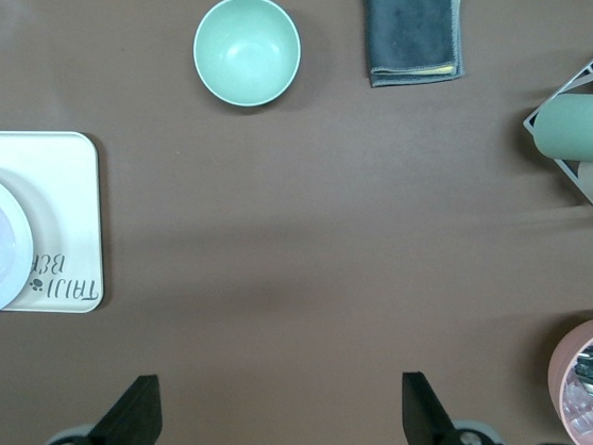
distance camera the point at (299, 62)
22.3 inches.

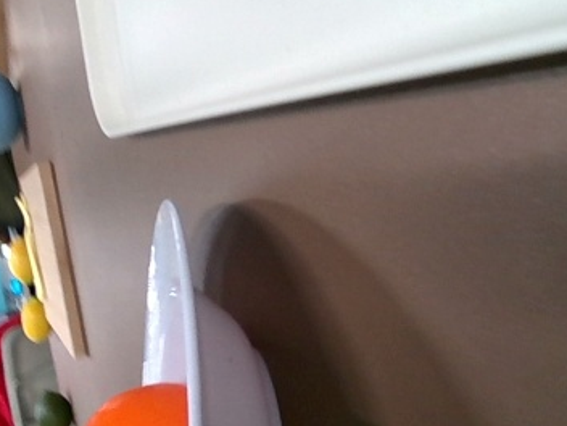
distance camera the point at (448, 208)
5.4 inches.

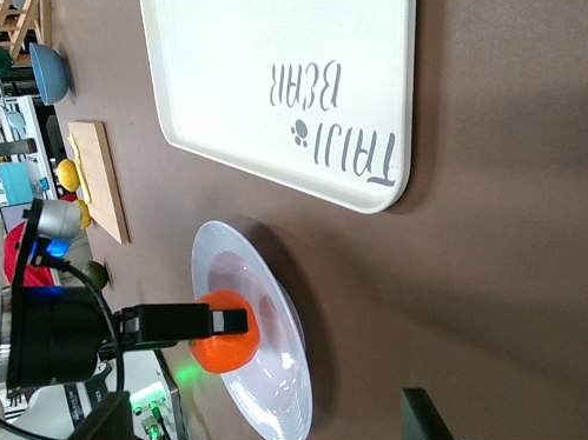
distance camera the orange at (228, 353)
16.4 inches.

